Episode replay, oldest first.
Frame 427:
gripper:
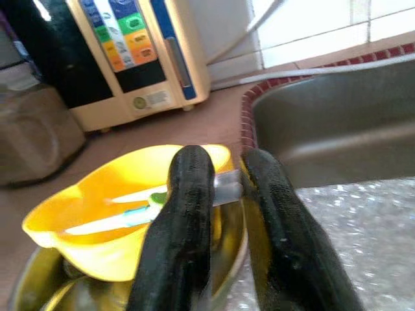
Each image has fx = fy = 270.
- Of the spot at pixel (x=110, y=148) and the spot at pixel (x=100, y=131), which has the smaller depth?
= spot at pixel (x=110, y=148)
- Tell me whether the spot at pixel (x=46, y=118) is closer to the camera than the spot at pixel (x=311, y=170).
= yep
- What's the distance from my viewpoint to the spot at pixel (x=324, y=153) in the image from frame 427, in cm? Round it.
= 47
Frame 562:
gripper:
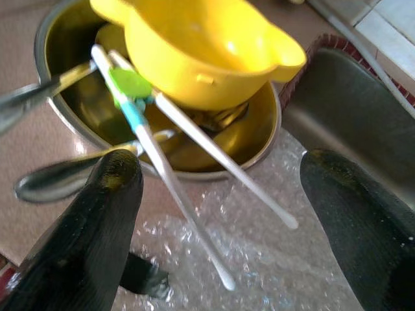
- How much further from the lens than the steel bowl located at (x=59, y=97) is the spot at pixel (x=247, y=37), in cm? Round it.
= 7
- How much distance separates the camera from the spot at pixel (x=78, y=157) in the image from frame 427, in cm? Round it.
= 39
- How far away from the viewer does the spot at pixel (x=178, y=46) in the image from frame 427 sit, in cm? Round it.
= 35
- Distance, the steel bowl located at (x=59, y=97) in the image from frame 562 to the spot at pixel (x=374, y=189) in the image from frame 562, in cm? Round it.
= 16
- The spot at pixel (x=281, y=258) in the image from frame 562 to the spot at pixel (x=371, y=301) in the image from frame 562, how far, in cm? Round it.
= 9
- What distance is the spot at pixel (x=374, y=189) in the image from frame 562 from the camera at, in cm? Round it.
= 7
